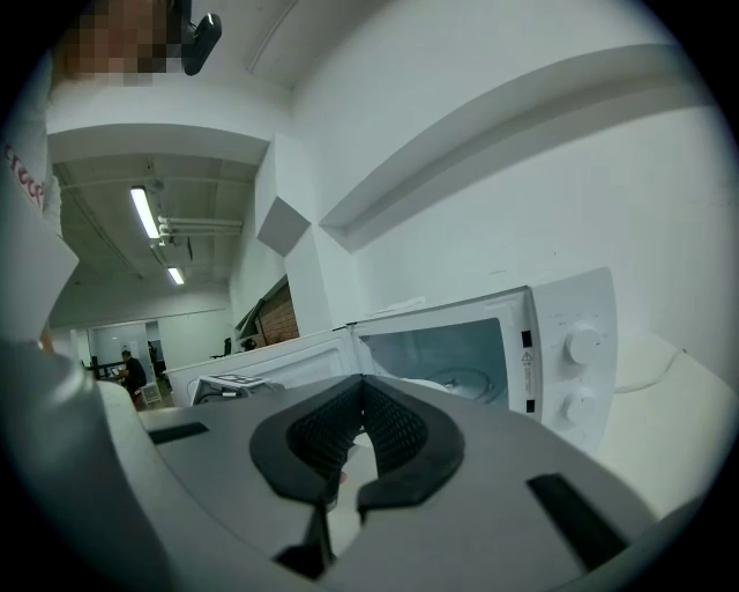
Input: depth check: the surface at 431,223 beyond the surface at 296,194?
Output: Nope
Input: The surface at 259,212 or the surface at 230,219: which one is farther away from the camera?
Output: surface at 230,219
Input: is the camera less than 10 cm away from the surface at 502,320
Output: Nope
